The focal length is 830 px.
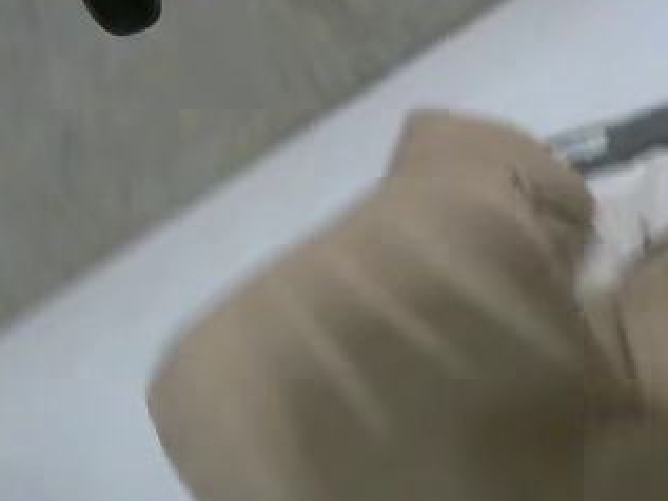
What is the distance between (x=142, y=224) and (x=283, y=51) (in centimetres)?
18.8

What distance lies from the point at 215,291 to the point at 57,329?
0.636 ft

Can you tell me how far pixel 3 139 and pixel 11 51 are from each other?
68 mm

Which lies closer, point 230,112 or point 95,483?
point 95,483

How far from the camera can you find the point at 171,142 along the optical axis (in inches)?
27.88

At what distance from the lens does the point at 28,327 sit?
71.9 cm

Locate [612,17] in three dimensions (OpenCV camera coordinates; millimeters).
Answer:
(211, -177, 601)

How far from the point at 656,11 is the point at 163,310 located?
1.361 feet

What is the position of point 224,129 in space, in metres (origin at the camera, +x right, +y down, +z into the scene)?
(-0.091, -0.103, 0.716)

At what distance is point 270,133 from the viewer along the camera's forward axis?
0.729 metres

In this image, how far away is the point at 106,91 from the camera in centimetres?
68.4

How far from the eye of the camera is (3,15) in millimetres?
649

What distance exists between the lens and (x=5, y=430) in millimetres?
600

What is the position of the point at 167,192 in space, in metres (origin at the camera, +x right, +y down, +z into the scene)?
(-0.137, -0.049, 0.719)

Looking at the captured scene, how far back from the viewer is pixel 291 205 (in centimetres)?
66.0

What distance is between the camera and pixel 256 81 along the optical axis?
712 millimetres

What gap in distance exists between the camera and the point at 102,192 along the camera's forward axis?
27.73 inches

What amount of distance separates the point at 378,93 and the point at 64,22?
26.1 centimetres

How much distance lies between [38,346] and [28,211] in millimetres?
112
